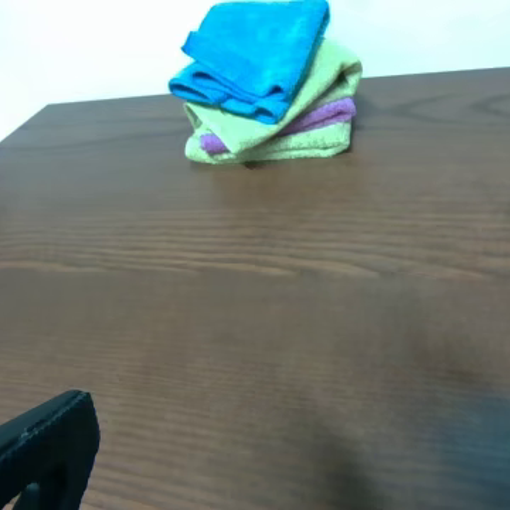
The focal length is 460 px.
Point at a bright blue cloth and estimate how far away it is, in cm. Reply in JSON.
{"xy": [251, 47], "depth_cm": 42.9}
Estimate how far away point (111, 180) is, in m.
0.485
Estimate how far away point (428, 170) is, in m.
0.406
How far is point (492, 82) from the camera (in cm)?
51.7
